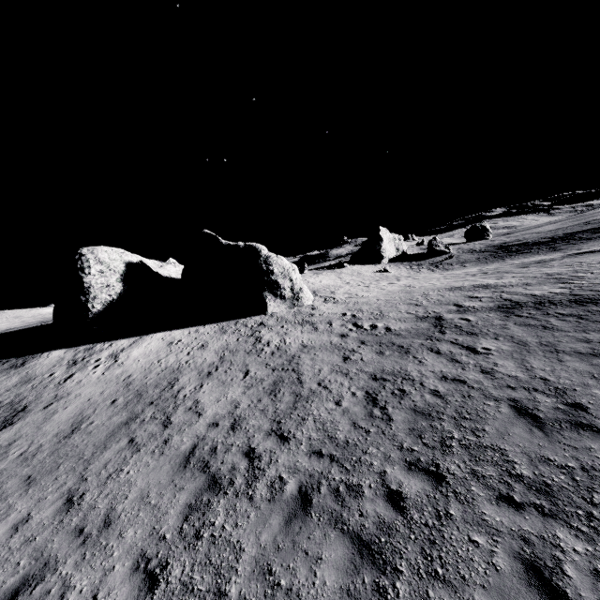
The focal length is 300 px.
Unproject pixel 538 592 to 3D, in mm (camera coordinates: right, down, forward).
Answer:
(3268, 4013, 4109)

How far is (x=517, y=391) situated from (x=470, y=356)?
265 cm

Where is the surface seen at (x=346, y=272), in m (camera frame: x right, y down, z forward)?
(7.85, -4.68, 50.72)

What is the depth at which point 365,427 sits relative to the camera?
844 cm

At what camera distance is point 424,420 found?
8.16 m

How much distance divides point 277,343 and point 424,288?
15.1m

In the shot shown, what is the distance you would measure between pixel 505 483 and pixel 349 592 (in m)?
3.56

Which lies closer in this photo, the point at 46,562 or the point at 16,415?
the point at 46,562

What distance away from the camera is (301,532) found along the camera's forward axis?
5805 mm

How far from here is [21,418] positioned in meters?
13.3

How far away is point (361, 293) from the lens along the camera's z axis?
27.7 metres

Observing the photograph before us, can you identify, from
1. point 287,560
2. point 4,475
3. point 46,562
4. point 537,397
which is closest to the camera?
point 287,560

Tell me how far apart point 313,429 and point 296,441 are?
628 mm

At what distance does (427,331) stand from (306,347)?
6.08m

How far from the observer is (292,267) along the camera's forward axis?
25.1 meters

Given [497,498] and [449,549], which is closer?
[449,549]

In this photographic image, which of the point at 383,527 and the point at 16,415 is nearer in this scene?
the point at 383,527

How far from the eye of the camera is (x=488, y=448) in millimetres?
6715

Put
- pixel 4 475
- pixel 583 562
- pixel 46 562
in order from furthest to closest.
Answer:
pixel 4 475 → pixel 46 562 → pixel 583 562

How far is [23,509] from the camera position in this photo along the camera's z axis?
8023 mm

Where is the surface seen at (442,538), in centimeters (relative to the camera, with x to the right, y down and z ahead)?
(241, 405, 509)

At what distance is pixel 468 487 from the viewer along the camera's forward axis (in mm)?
5910

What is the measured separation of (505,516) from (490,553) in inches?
31.4
